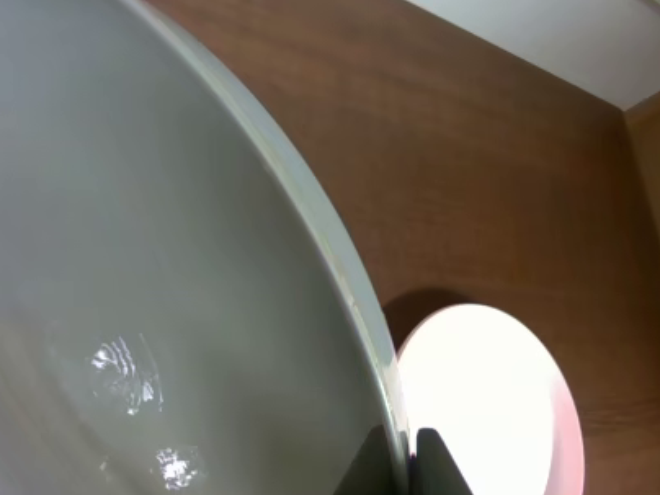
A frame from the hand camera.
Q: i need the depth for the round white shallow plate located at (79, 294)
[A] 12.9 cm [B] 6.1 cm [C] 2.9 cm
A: [A]
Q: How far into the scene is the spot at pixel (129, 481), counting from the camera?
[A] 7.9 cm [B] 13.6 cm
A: [B]
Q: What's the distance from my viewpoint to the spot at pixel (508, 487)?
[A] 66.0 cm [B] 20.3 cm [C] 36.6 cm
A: [C]
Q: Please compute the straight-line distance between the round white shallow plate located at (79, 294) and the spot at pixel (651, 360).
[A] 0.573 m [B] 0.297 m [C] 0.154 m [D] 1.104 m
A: [A]
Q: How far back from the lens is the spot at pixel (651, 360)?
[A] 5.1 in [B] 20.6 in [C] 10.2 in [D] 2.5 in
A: [B]
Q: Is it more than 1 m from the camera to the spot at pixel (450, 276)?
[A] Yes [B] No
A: [B]
